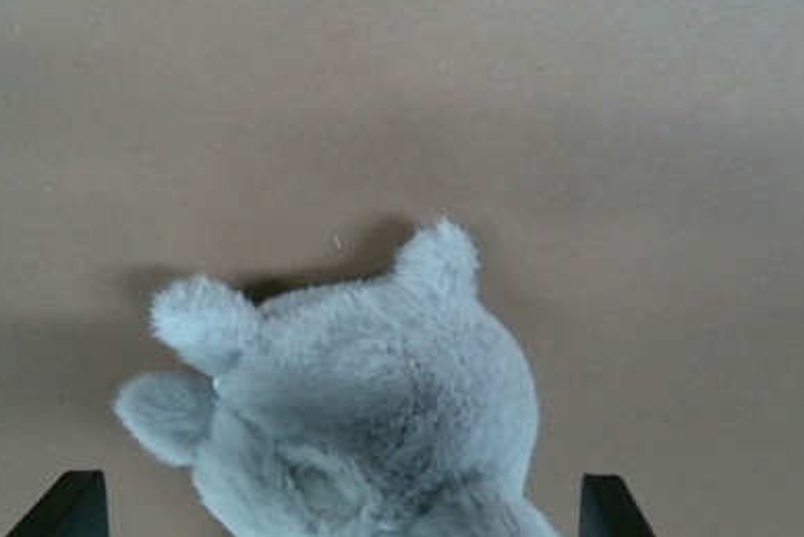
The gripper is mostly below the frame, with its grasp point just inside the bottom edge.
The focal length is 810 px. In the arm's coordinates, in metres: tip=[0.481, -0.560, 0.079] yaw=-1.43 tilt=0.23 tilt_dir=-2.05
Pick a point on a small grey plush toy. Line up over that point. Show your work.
Small grey plush toy: at (357, 457)
Spot straight below the gripper: (333, 473)
Offset right in the picture ~ 0.006 m
Offset up in the picture ~ 0.003 m
Picture right, in the arm's axes = (cos(yaw), sin(yaw)) = (cos(-1.43), sin(-1.43)) = (0.140, -0.990)
Picture up, in the arm's axes = (-sin(yaw), cos(yaw)) = (0.990, 0.140)
Move = offset right * picture right + offset up * picture up = 0.006 * (0.140, -0.990) + 0.003 * (0.990, 0.140) = (0.004, -0.006) m
Target = tip + move = (0.481, -0.560) + (0.004, -0.006) = (0.485, -0.566) m
Length of the move = sqrt(0.004**2 + (-0.006)**2) = 0.007 m
Lined up already (within 0.02 m)? 0.007 < 0.02, so yes
